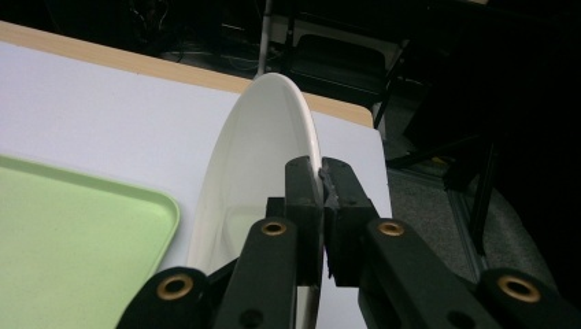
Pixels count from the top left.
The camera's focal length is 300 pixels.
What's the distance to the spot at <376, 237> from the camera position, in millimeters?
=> roughly 66 mm
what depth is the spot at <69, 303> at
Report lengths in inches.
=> roughly 9 in
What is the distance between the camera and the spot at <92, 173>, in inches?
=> roughly 12 in
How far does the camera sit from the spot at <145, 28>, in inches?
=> roughly 72 in
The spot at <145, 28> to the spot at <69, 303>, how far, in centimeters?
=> roughly 200 cm
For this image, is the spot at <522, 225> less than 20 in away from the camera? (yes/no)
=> no
